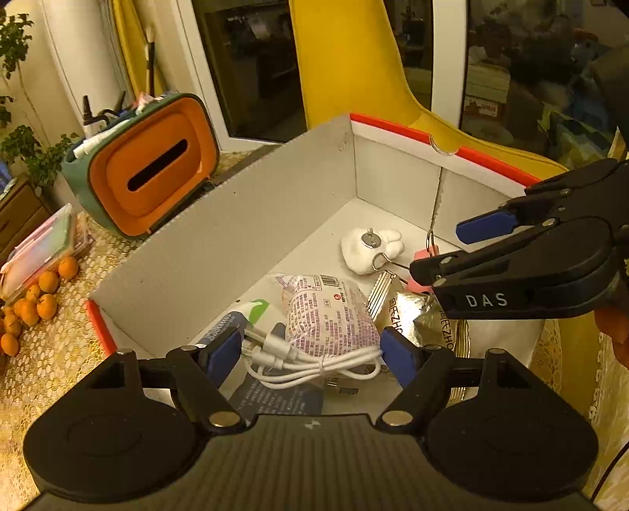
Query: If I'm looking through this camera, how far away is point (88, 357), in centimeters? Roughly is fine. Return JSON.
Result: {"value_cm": 24}
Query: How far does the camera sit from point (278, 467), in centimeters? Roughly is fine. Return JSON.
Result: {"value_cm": 5}
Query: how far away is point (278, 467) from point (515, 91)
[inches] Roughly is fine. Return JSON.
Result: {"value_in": 43}
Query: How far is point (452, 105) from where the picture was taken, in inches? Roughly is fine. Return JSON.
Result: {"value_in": 28}
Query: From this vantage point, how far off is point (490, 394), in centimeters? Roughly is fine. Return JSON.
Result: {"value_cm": 6}
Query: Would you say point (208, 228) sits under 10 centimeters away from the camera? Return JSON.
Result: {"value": false}
